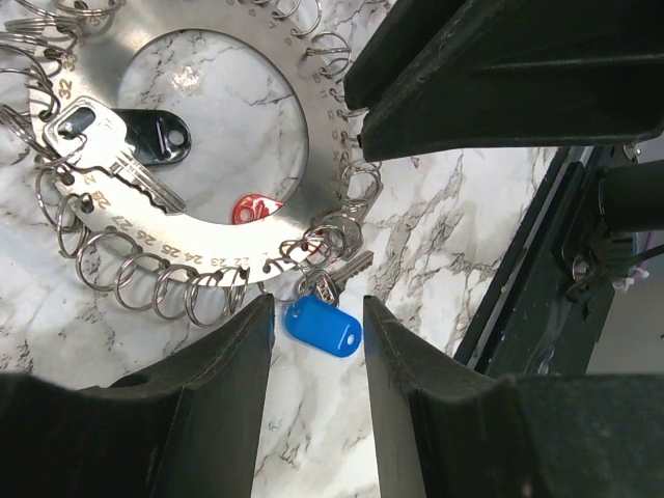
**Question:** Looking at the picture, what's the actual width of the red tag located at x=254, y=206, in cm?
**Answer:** Approximately 1.2 cm.

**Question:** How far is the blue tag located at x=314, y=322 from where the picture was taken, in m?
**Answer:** Approximately 0.201 m.

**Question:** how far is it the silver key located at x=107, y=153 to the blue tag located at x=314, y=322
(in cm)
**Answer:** Approximately 11.6 cm.

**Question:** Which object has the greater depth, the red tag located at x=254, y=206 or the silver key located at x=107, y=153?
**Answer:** The red tag.

